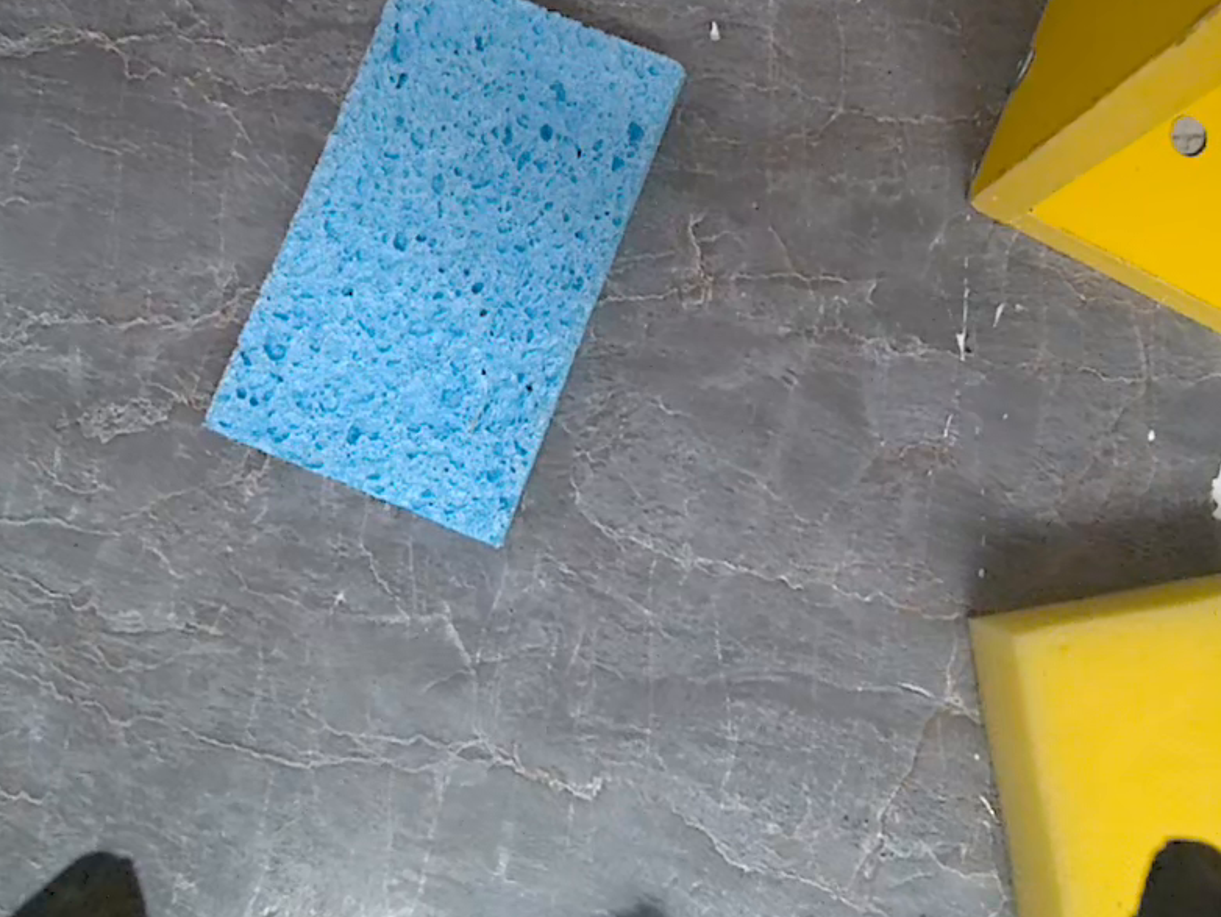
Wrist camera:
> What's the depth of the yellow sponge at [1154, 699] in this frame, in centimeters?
23.0 cm
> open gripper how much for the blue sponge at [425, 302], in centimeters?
7.4 cm
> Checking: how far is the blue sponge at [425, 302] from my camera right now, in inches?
9.9 in
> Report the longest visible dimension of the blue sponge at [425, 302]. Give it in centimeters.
11.9 cm
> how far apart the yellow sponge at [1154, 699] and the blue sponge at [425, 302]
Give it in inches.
7.3 in
